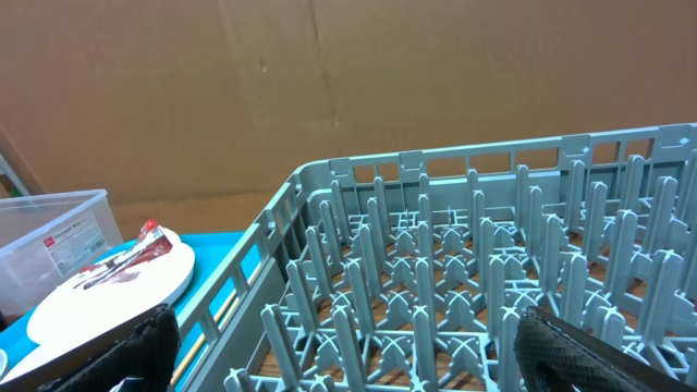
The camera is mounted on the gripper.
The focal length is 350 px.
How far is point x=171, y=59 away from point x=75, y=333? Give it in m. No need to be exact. 0.45m.
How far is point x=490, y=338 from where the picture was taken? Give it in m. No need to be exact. 0.28m.
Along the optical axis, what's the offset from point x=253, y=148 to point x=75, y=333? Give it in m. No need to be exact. -0.28m.
